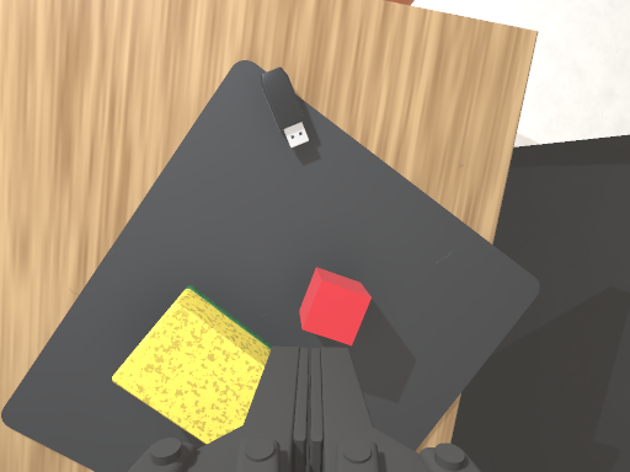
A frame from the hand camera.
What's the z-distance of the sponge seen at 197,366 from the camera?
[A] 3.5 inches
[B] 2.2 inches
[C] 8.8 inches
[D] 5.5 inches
C
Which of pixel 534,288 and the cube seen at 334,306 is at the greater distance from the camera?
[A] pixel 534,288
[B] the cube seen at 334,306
A
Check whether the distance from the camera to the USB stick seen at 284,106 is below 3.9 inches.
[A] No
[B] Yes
A
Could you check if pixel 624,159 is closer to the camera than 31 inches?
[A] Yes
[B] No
A
